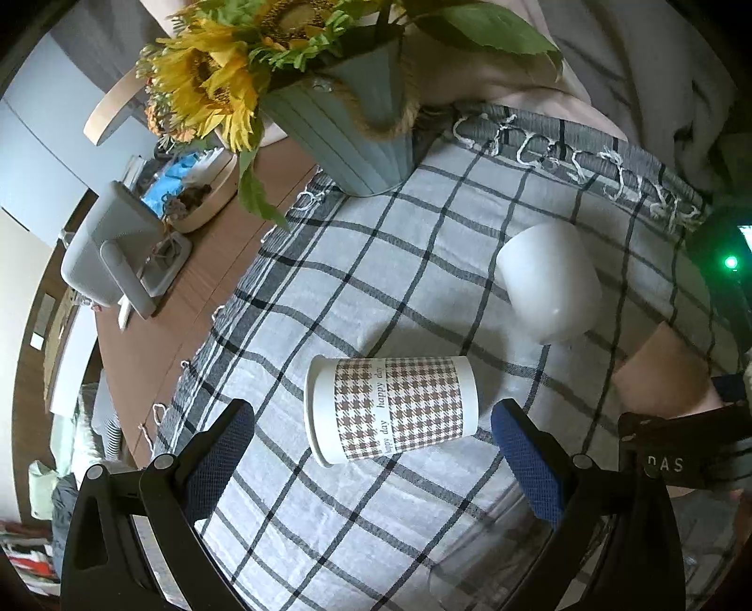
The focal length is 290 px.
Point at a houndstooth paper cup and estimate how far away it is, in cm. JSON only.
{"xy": [393, 408], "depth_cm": 14.5}
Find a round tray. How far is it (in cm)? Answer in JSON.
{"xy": [207, 198], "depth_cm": 38.1}
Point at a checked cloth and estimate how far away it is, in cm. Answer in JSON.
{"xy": [423, 263], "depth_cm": 24.2}
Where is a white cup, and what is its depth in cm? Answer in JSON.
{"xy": [550, 282], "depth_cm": 14.7}
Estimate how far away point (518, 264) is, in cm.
16.3
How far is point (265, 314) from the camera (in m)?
0.275
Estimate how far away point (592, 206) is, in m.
0.206
